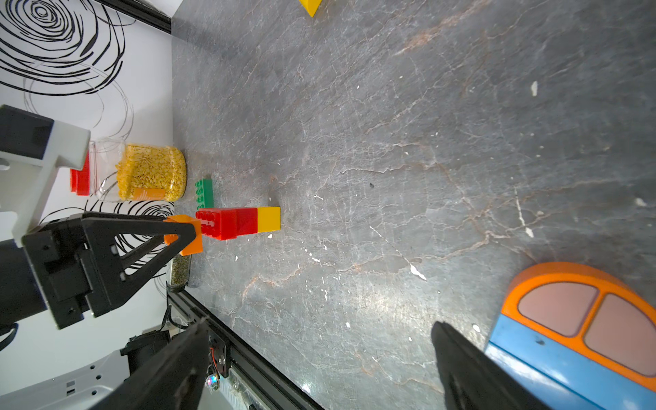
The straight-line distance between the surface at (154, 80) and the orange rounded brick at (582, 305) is 91.4 centimetres.
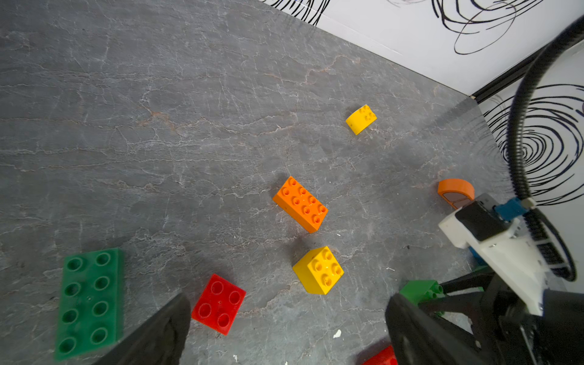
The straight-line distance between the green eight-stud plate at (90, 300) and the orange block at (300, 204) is 19.1 centimetres.
